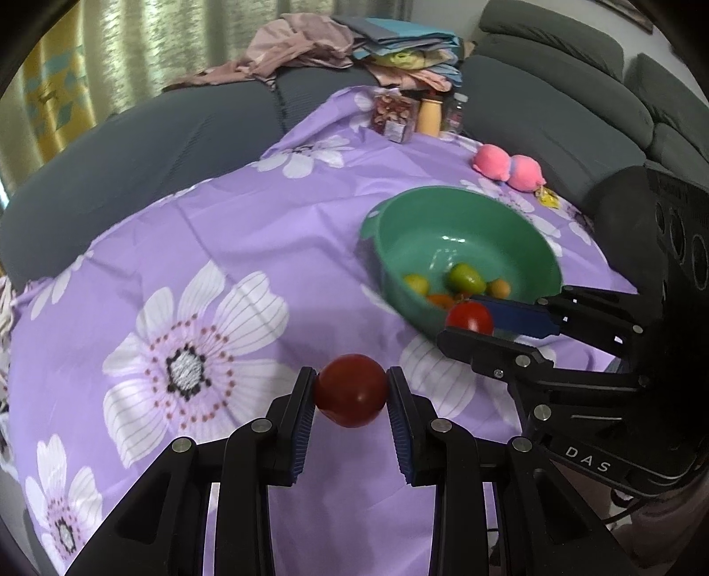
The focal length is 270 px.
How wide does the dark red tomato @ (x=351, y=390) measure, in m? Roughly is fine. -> about 0.03m
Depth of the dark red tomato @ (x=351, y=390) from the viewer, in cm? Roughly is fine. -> about 10cm
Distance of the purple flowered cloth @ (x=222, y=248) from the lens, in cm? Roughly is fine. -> about 32cm
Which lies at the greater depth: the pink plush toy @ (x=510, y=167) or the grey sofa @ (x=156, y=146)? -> the pink plush toy
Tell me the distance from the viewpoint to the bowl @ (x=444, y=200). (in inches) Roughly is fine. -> about 12in
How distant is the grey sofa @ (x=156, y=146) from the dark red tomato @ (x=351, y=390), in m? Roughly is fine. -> about 0.57m
